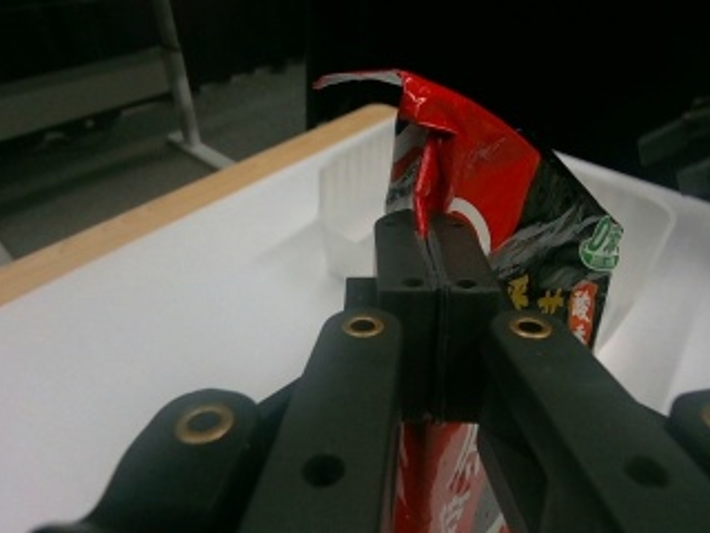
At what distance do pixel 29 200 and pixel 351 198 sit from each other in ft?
5.43

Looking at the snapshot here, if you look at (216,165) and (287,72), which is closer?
(216,165)

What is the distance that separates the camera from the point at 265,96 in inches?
93.19

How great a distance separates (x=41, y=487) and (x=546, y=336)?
30.3cm

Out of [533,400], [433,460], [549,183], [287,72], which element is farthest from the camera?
[287,72]

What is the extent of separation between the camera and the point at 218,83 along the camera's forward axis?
7.775ft

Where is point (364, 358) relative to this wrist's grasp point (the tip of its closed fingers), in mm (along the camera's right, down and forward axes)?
(-11, 18, -38)

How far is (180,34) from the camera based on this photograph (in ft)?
7.01

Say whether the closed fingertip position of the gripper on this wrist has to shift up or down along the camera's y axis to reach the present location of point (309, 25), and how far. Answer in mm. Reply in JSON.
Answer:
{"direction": "up", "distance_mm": 677}

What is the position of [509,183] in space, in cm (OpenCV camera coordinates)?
(4.2, -2.2, 12.7)

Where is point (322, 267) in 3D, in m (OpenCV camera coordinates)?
(-0.027, 0.001, 0.416)

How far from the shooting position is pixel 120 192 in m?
1.71

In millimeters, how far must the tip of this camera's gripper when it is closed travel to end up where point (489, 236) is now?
34

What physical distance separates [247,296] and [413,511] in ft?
1.00

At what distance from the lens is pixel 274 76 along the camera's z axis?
2.59 m

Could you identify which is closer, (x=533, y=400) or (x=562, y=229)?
(x=533, y=400)

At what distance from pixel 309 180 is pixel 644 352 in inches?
14.06

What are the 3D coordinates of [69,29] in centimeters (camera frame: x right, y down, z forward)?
(-101.2, -84.3, 178.0)

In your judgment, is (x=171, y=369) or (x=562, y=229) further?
(x=171, y=369)

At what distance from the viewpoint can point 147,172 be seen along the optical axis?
181.6 cm

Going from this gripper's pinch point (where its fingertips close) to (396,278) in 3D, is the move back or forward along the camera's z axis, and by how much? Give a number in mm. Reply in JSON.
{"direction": "back", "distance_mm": 19}

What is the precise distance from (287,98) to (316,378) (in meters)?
2.44

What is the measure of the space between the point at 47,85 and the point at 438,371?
1.75 m

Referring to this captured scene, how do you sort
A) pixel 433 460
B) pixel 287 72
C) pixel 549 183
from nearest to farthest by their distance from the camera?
pixel 433 460 < pixel 549 183 < pixel 287 72

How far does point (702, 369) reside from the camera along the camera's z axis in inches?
13.03

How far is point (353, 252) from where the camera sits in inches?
14.28

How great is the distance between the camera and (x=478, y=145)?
0.12 meters
